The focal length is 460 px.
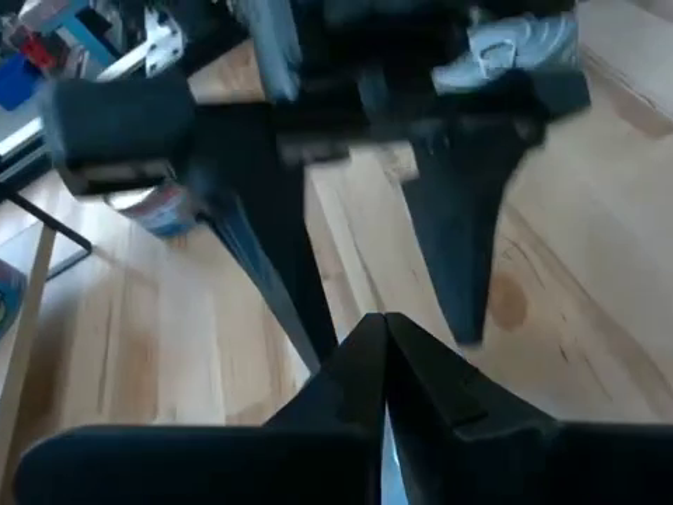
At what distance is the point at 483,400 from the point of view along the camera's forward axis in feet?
0.208

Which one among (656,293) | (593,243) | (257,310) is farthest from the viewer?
(257,310)

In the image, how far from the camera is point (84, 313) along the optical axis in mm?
347

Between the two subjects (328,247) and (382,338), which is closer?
(382,338)

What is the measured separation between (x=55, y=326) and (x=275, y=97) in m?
0.315

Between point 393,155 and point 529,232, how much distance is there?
105 mm

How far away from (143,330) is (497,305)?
8.94 inches

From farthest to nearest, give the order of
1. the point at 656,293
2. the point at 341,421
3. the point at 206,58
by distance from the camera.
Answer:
the point at 206,58 > the point at 656,293 > the point at 341,421

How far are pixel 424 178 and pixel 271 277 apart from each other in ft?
0.263

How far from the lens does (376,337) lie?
8.9 centimetres

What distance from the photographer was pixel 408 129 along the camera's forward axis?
0.157 metres

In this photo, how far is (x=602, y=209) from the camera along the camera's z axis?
205 millimetres

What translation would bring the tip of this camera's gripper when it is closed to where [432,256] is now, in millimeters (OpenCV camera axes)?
(26, -19, 70)

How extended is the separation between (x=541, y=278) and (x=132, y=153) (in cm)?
17.2

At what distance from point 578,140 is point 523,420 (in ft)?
0.706

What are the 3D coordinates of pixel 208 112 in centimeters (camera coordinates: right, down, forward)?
(-3.4, -3.6, 12.0)

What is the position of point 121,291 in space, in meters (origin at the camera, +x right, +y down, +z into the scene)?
(-0.160, 0.029, 0.340)

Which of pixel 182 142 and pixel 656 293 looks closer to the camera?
pixel 182 142

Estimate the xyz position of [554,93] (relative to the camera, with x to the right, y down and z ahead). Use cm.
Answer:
(7.7, -5.6, 15.8)

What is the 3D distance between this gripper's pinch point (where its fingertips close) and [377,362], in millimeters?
32

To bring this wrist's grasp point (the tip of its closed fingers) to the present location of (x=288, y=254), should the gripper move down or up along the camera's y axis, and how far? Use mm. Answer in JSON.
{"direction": "up", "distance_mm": 20}

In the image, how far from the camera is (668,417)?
15.3cm

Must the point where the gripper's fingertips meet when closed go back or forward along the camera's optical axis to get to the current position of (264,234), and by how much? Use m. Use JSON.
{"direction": "forward", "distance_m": 0.019}

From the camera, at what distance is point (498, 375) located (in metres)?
0.187

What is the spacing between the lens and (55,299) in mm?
377

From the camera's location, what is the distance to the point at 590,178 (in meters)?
0.216

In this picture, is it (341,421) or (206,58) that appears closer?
(341,421)
